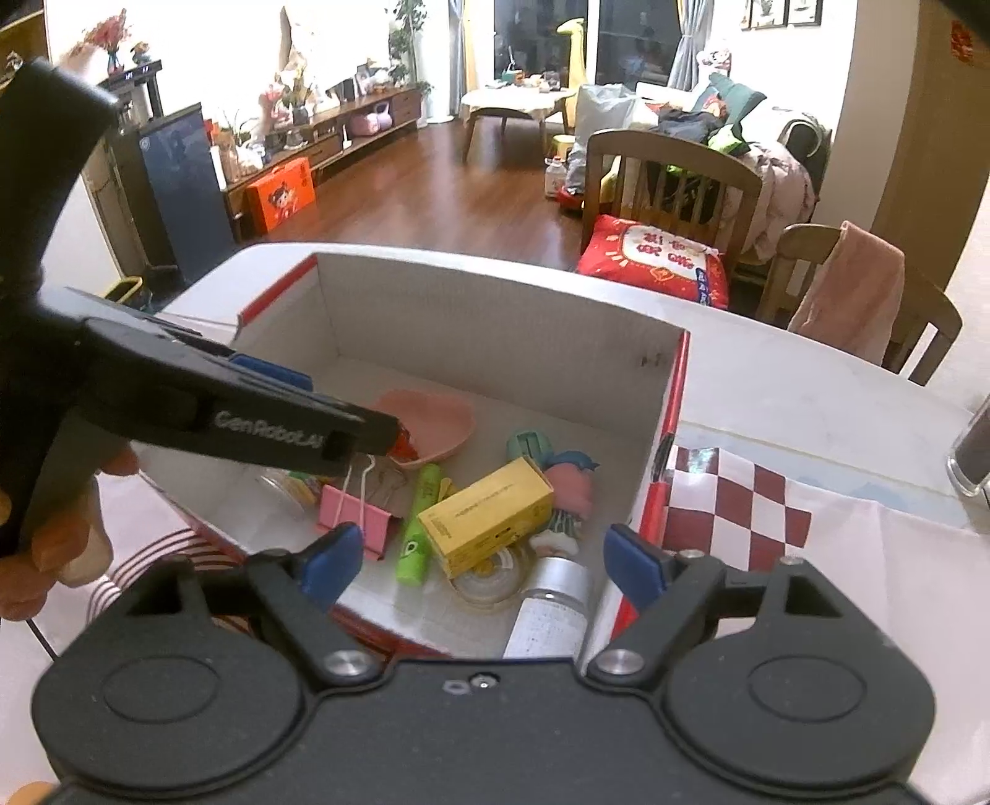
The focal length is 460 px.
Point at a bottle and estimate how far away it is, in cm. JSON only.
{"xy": [551, 622], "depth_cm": 20.9}
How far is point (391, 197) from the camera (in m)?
2.525
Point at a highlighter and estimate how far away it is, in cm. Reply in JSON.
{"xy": [414, 560], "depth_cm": 25.6}
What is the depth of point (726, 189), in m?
1.294
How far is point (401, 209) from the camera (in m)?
2.380
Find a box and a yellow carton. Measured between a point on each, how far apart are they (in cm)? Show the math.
Box: pixel (283, 191), depth ≈ 226.7 cm
Yellow carton: pixel (510, 504), depth ≈ 24.2 cm
Gap across the image ≈ 184.4 cm
Depth gap = 226.7 − 24.2 = 202.5 cm
Total distance = √(gap across the image² + depth gap²) = √(184.4² + 202.5²) = 273.9 cm
